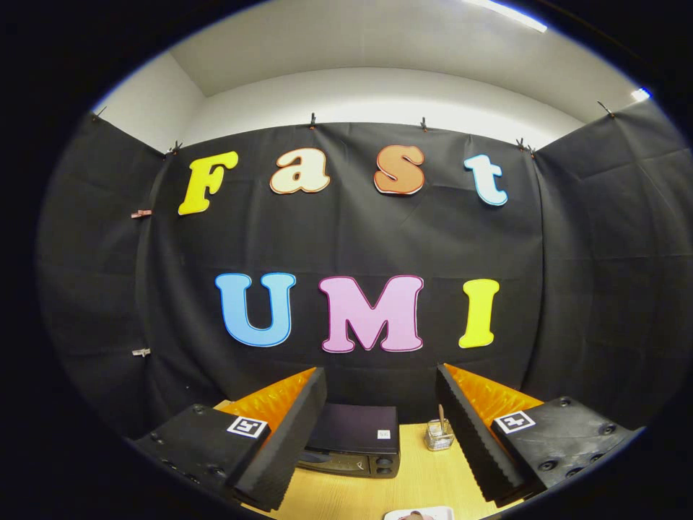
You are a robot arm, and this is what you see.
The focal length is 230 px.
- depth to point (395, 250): 787 millimeters
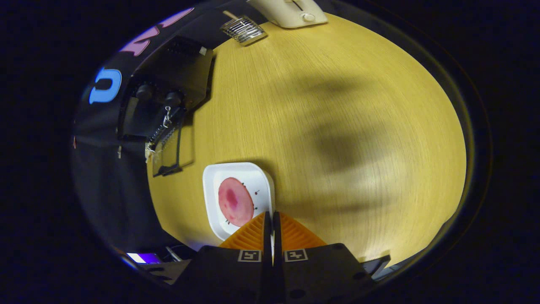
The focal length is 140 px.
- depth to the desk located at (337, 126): 146 millimeters
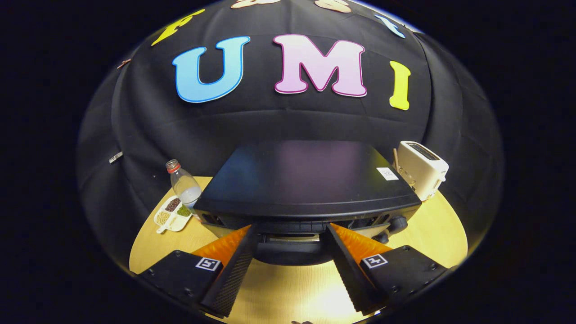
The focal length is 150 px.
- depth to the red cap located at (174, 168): 259 millimeters
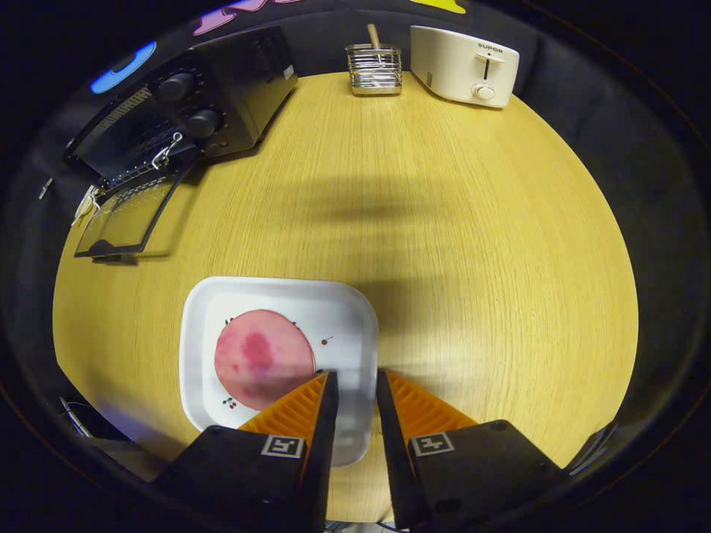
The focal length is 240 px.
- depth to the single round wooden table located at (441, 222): 182 millimeters
